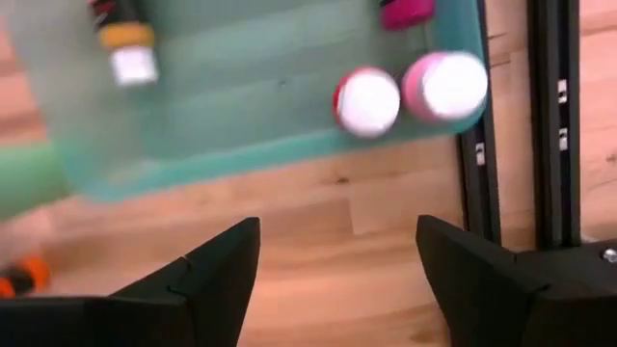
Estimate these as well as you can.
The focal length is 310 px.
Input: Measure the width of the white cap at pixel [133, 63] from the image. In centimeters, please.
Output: 2.9
